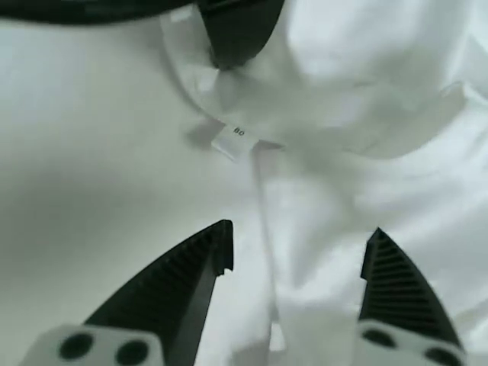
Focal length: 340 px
**how wide the small white label is?**
0.6 inches

**What distance separates the small white label from the camera?**
6.0 inches

**Guess how far the shirt is from the lens.**
6.3 inches

